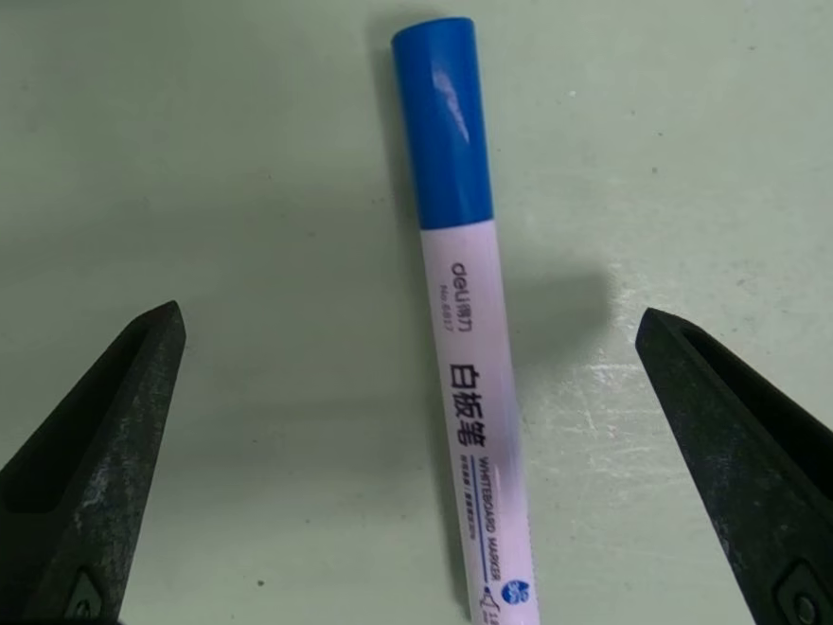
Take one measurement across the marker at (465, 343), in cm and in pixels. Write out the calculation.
True span ≈ 1.5 cm
Edges: (435, 347), (508, 338)
Span in the image = sqrt((508 - 435)^2 + (347 - 338)^2) = 74 px
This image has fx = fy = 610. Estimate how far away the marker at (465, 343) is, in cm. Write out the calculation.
Depth = focal length * true span / span in the image = 610 * 1.5 / 74 = 12.4 cm
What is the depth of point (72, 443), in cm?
8.3
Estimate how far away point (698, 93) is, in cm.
13.0
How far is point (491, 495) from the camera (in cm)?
13.6
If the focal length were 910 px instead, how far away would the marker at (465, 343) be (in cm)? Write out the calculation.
Depth = focal length * true span / span in the image = 910 * 1.5 / 74 = 18.4 cm
